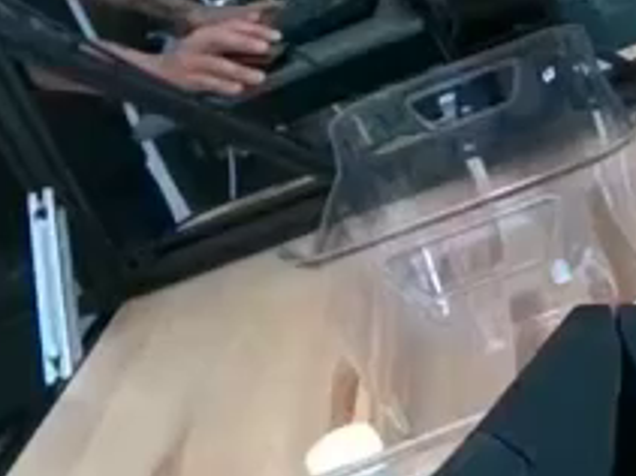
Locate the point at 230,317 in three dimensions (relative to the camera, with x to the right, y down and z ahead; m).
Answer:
(-0.055, 0.055, 0.710)

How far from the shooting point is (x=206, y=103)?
779mm

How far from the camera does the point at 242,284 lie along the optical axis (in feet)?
2.481

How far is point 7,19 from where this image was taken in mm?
757

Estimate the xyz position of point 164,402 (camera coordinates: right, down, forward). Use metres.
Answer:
(-0.087, 0.098, 0.626)

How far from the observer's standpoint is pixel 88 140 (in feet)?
2.721

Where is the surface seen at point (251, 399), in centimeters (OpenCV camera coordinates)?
(-3.3, 9.0, 57.6)

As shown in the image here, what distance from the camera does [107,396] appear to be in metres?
0.679

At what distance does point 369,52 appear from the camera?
109.7 centimetres

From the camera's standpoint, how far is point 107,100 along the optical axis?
0.829 meters

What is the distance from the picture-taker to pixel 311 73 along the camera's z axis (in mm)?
1109

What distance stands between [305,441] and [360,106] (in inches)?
8.78

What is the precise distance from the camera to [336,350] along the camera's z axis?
1.906 ft
